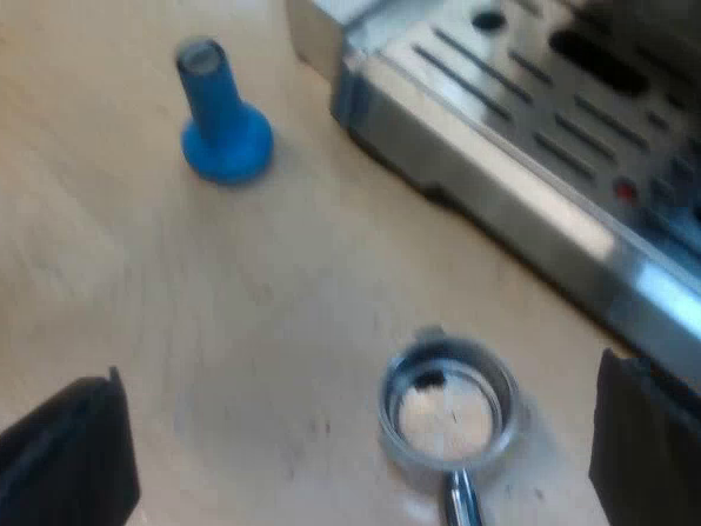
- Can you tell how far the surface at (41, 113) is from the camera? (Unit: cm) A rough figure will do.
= 44
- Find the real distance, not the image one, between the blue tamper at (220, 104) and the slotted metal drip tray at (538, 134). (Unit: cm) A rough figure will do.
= 16
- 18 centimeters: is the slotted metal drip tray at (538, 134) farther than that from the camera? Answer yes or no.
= yes
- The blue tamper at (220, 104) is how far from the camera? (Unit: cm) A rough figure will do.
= 37
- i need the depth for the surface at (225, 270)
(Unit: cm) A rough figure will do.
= 38
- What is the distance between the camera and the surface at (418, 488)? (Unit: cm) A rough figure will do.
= 32
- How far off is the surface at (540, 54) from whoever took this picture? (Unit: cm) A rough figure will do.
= 37
